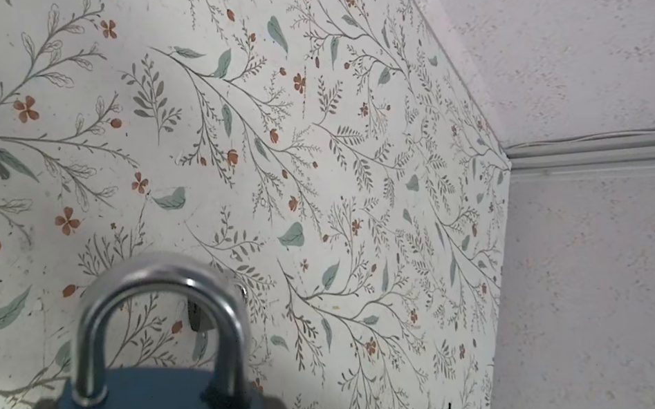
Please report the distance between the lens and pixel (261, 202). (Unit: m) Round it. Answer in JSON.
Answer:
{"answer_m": 0.37}
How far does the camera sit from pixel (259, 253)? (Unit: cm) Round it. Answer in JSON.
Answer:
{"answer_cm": 37}
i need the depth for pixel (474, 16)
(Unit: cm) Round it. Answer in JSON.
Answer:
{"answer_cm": 71}
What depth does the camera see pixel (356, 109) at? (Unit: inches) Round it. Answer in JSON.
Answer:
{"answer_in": 20}
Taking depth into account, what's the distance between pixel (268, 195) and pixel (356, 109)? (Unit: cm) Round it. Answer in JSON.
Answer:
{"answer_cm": 16}
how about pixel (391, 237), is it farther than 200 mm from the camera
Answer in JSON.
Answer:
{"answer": true}
